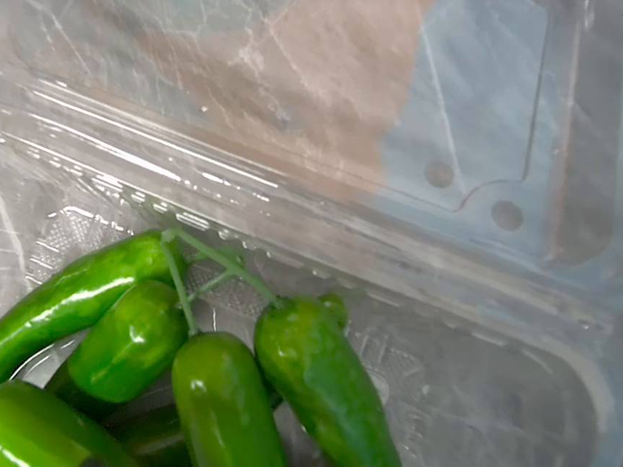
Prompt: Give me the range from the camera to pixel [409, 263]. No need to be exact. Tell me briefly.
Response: Roughly 17 centimeters from the viewpoint.

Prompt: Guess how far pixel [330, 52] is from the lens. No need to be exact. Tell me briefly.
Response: Close to 17 centimeters.

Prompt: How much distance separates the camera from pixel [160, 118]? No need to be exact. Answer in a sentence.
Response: Its depth is about 17 centimeters.

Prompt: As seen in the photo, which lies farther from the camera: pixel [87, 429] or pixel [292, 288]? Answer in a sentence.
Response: The farther one is pixel [292, 288].

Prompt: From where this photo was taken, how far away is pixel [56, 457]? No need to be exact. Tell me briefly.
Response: Depth: 13 centimeters.

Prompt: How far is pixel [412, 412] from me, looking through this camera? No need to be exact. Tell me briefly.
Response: Looks like 17 centimeters.

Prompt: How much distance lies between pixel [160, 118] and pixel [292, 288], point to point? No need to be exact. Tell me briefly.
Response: Approximately 7 centimeters.

